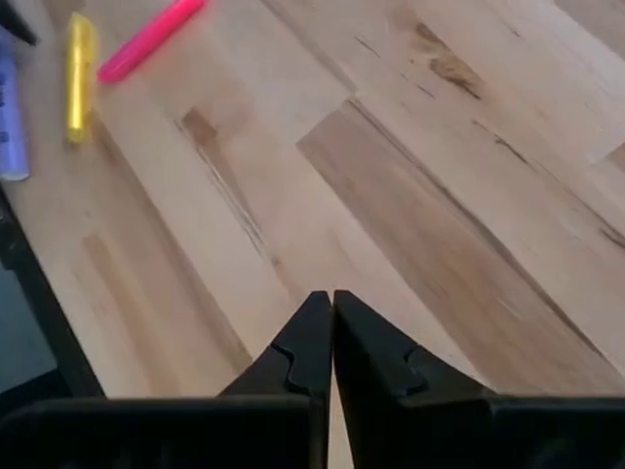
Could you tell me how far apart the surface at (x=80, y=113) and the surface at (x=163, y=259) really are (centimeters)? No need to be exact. 12
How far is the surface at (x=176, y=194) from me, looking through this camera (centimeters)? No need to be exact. 25
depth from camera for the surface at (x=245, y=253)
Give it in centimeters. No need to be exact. 23
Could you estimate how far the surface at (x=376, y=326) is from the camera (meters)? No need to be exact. 0.08
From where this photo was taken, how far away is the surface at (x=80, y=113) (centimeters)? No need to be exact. 27
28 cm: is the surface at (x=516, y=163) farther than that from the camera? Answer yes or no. No
